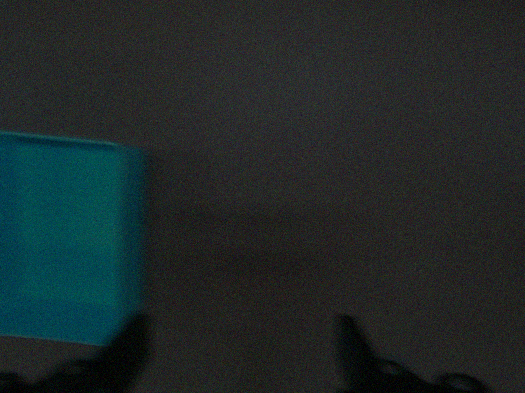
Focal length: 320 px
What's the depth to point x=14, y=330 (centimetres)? 51.4
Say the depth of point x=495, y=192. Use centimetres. 53.3
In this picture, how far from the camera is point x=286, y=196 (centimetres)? 54.7
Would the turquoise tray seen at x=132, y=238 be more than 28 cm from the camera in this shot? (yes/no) Yes
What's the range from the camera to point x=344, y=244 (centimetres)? 55.9
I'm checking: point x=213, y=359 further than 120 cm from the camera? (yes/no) No
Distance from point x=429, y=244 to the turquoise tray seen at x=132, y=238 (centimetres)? 50.5
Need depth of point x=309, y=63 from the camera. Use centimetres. 50.8
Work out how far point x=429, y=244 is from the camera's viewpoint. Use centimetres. 55.3
